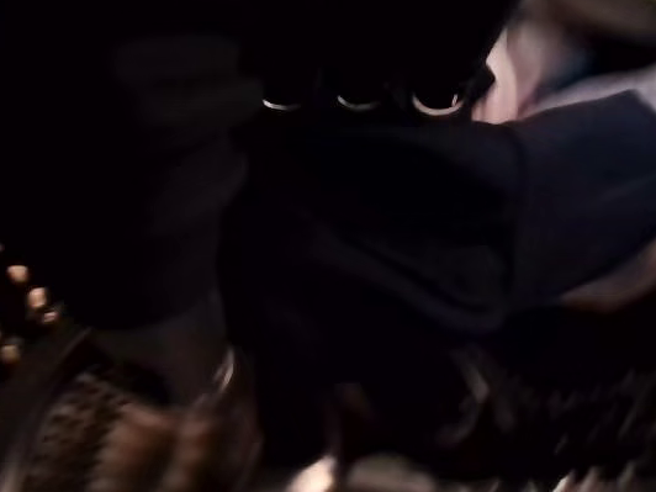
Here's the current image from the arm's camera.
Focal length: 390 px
> Work out which of the surface at (333, 386) and the surface at (151, 217) is closer to the camera.
Pretty sure it's the surface at (151, 217).
> What's the camera's distance to the surface at (152, 316)? Use inches.
Close to 3.1 inches.
> Find the distance between the surface at (157, 437) and the camera. Use inches.
Roughly 5.4 inches.
> Verify: the surface at (110, 474) has smaller depth from the camera than the surface at (231, 174). (yes/no)
no
> The surface at (333, 386) and the surface at (151, 217): distance? Use inches.
3.7 inches
> depth from camera for the surface at (196, 162)
Use inches.
I'd estimate 2.5 inches.
> What distance is there between the surface at (152, 316) and the surface at (196, 162)? Use inches.
Somewhere around 1.4 inches.
